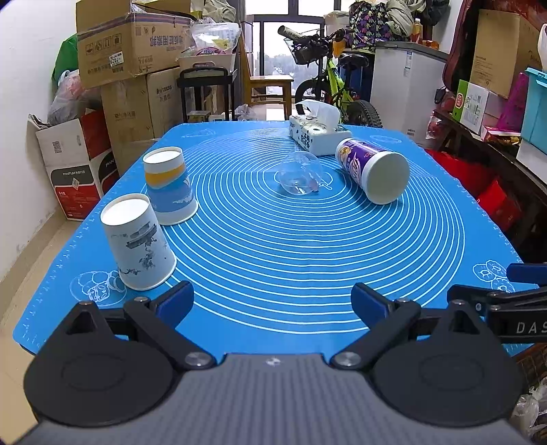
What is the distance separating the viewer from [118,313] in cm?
8.1

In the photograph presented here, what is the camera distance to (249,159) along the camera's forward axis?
1.537ft

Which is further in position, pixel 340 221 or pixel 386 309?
pixel 340 221

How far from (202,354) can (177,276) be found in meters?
0.201

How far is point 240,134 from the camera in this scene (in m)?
0.588

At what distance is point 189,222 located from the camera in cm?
31.5

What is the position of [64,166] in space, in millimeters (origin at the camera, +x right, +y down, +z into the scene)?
(-933, -256, 825)

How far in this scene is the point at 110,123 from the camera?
79.3cm

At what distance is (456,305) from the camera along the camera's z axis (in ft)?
0.255

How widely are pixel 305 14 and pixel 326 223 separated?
10.331 ft

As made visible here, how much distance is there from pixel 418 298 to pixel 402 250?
7.1cm

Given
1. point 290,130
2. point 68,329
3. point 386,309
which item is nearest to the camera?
point 68,329

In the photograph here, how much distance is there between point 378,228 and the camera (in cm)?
31.2

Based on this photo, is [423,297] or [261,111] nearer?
[423,297]

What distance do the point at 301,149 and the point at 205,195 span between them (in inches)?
9.55

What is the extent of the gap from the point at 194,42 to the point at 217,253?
34.69 inches

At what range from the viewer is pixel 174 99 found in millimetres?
873

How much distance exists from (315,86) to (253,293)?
1602 mm

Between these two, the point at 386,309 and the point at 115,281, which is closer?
the point at 386,309

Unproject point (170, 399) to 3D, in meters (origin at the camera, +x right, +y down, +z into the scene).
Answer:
(-0.023, 0.039, 0.043)

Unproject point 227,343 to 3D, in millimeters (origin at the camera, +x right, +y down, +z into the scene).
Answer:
(-38, 97, 190)

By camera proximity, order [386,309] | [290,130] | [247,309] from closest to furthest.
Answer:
[386,309]
[247,309]
[290,130]

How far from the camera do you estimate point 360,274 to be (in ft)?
0.825
